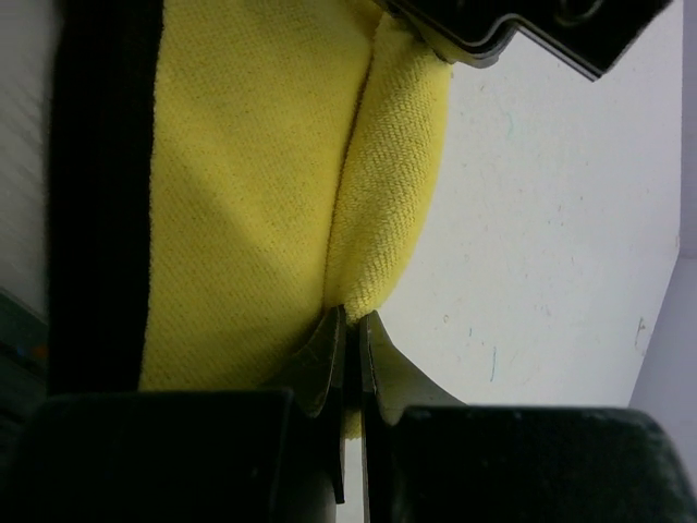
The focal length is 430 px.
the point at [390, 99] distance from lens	14 cm
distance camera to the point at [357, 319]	14 cm
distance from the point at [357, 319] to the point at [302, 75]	8 cm
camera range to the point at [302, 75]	13 cm
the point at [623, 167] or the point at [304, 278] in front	the point at [304, 278]
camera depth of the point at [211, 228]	11 cm
